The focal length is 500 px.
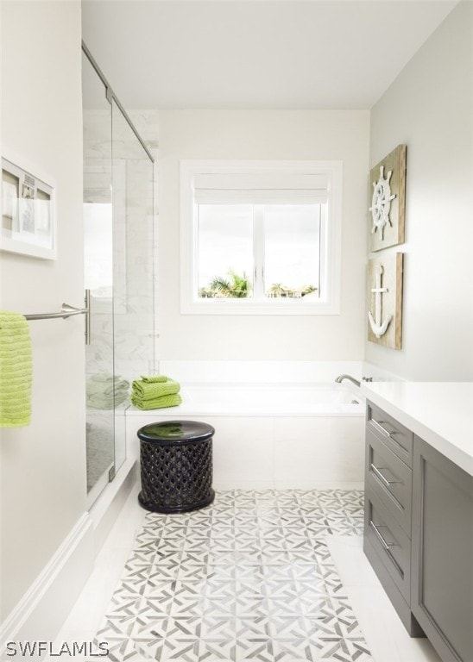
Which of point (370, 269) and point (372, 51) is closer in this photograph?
point (372, 51)

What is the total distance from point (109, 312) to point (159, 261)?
1.43 m

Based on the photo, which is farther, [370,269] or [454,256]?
[370,269]

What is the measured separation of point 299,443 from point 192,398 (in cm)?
108

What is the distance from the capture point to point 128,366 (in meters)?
3.13

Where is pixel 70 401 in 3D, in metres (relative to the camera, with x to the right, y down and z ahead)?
(-0.62, 0.26, 1.88)

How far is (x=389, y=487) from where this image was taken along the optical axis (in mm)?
1878

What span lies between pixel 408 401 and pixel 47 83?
5.33 feet

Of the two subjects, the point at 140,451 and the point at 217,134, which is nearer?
the point at 140,451

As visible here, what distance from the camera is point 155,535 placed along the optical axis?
244 centimetres

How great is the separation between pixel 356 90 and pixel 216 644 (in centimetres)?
340

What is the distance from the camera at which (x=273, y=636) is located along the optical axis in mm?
1697

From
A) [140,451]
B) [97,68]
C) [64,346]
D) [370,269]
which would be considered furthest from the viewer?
[370,269]

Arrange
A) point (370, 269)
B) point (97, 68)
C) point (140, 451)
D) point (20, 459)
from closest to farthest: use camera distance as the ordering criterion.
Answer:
point (20, 459), point (97, 68), point (140, 451), point (370, 269)

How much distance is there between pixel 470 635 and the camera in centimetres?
124

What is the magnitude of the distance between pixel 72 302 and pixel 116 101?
139 centimetres

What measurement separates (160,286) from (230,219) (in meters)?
0.78

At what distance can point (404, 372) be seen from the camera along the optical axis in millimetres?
3129

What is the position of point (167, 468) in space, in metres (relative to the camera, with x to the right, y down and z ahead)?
(-0.37, 0.73, 2.66)

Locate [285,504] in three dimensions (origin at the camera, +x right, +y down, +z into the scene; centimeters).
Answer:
(27, 97, 281)

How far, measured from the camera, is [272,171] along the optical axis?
3920mm

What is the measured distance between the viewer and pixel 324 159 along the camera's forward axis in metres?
3.93

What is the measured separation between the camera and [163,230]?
12.9 ft
